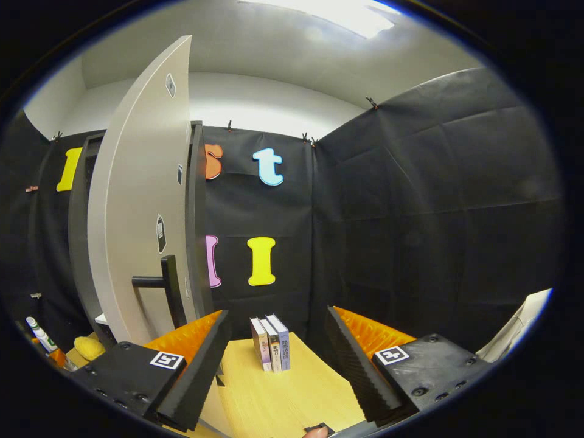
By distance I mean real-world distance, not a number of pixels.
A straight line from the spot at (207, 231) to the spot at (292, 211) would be 50.4 cm long.
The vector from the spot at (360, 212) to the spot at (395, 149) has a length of 36.0 cm.
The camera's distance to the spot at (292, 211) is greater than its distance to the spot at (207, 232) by 23.0 cm.
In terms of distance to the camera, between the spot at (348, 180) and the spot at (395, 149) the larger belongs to the spot at (348, 180).
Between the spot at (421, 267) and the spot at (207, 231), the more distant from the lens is the spot at (207, 231).
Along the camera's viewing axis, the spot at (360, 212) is 86.4 cm out.
